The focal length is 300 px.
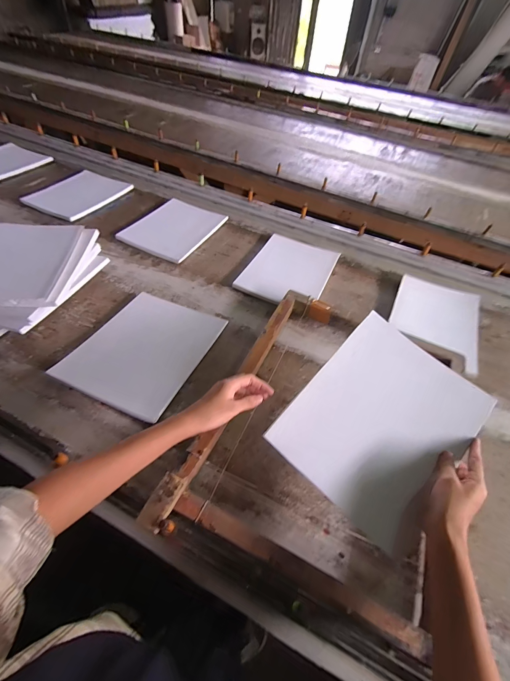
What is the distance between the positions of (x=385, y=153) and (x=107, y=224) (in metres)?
1.524

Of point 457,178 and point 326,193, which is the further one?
point 457,178

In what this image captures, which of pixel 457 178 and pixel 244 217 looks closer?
pixel 244 217

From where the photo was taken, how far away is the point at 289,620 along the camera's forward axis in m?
0.368

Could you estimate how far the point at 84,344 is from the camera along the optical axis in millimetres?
597

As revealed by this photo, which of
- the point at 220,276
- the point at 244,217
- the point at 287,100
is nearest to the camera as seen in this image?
the point at 220,276

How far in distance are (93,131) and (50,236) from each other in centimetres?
138.6

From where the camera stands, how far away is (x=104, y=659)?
20.8 centimetres

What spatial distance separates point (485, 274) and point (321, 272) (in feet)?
1.523

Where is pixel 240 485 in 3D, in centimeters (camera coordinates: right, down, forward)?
(-2.3, 23.4, 47.7)

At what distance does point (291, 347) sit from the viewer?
0.661 m

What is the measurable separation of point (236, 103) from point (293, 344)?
6.613 ft

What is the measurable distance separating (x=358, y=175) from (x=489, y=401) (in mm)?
1320

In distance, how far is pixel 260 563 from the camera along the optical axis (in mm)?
379

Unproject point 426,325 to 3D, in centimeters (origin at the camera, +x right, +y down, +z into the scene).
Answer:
(41.9, -3.6, 72.2)

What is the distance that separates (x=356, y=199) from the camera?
123.7cm

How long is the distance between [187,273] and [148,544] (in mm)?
605

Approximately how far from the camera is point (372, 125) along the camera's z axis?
6.109ft

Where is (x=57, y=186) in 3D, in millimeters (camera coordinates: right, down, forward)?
(-650, -506, 973)

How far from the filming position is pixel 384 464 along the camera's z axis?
41.3cm

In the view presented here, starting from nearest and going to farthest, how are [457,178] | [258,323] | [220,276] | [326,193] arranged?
[258,323], [220,276], [326,193], [457,178]

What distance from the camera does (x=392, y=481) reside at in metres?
0.406

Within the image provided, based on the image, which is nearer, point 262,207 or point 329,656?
point 329,656
